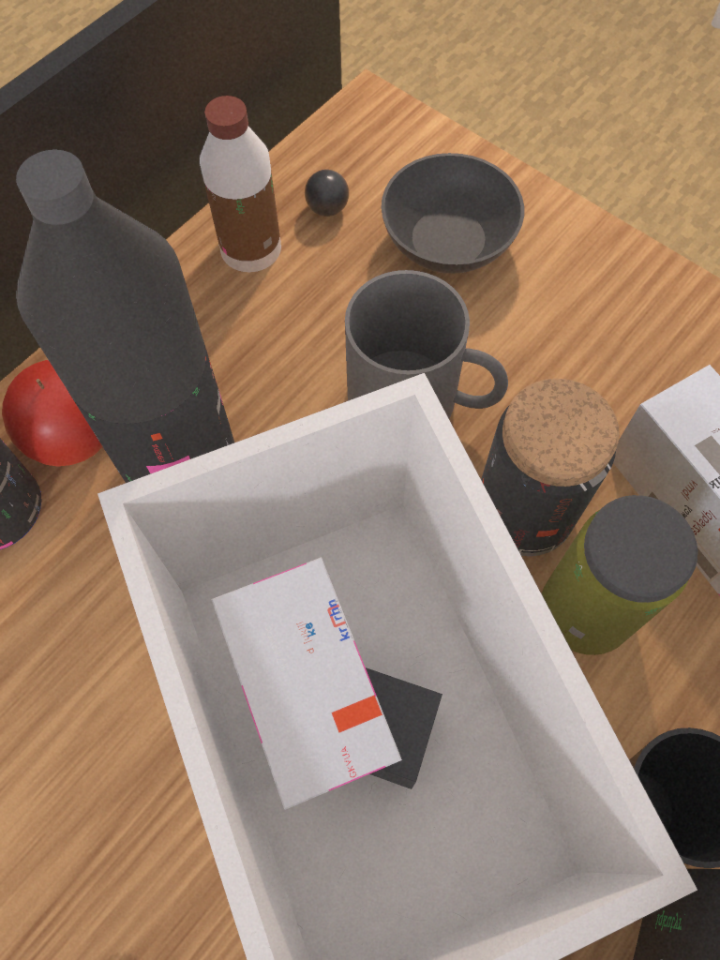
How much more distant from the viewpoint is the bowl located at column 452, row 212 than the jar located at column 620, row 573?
Approximately 28 cm.
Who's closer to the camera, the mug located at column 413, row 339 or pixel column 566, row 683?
Pixel column 566, row 683.
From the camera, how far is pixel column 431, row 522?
Approximately 58 cm.
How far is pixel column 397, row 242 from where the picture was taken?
Approximately 70 cm.
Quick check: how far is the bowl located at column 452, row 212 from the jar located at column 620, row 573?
Approximately 41 cm.
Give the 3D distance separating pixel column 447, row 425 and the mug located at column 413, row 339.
Approximately 22 cm.
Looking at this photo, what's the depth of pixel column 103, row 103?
Approximately 67 cm.
